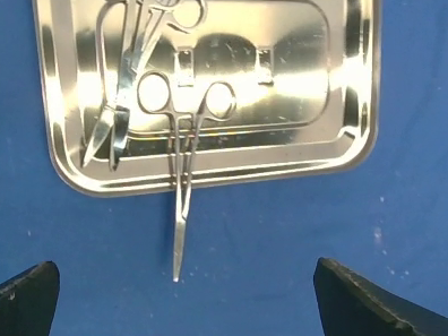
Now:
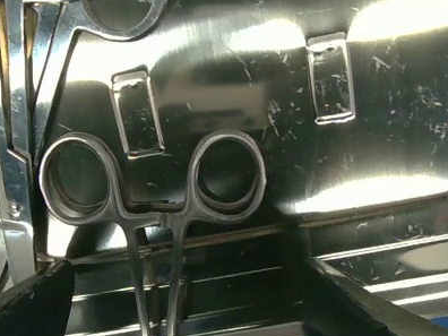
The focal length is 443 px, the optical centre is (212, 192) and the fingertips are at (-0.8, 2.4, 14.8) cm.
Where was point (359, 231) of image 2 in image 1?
[270, 136]
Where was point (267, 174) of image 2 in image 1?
[236, 102]
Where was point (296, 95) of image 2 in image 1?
[251, 69]
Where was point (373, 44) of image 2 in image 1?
[281, 53]
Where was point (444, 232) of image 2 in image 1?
[301, 141]
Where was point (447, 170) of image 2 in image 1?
[304, 113]
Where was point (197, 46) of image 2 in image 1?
[214, 40]
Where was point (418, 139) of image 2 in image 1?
[295, 97]
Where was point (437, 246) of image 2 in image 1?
[298, 147]
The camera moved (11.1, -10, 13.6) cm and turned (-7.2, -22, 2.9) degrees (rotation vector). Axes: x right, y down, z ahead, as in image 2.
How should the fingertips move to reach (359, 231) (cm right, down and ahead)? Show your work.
In image 1: (270, 136)
Lens distortion: small
Without the rotation = (270, 136) rotated by (7.2, 22, -2.9) degrees = (462, 57)
Parallax in y = 57 - 231 = -174 px
Pixels from centre = 57 - 192 = -135 px
Depth = (focal length * move down - pixels from centre * move ahead) / parallax = (443 * (-10) - (-135) * 13.6) / (-174) = (-4430 - (-1836)) / (-174) = -2594 / (-174) = 14.9 cm
Right of the camera = (x - centre x) * depth / focal length = (359 - 212) * 14.9 / 443 = 4.9 cm
Down from the camera = (y - centre y) * depth / focal length = (231 - 192) * 14.9 / 443 = 1.3 cm
From the fingertips = (right, down, depth) - fingertips = (4.9, 1.3, 14.9) - (-0.8, 2.4, 14.8) = (5.7, -1.1, 0.1) cm
Between the fingers? no
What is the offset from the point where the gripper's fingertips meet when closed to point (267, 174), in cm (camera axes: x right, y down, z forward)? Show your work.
In image 1: (236, 102)
Lens distortion: small
Without the rotation = (236, 102) rotated by (7.2, 22, -2.9) degrees = (417, 23)
Parallax in y = 23 - 174 = -151 px
Pixels from centre = 23 - 192 = -169 px
Depth = (focal length * move down - pixels from centre * move ahead) / parallax = (443 * (-10) - (-169) * 13.6) / (-151) = (-4430 - (-2298.4)) / (-151) = -2131.6 / (-151) = 14.1 cm
Right of the camera = (x - centre x) * depth / focal length = (267 - 212) * 14.1 / 443 = 1.8 cm
Down from the camera = (y - centre y) * depth / focal length = (174 - 192) * 14.1 / 443 = -0.6 cm
From the fingertips = (right, down, depth) - fingertips = (1.8, -0.6, 14.1) - (-0.8, 2.4, 14.8) = (2.6, -3.0, -0.7) cm
Between the fingers? no
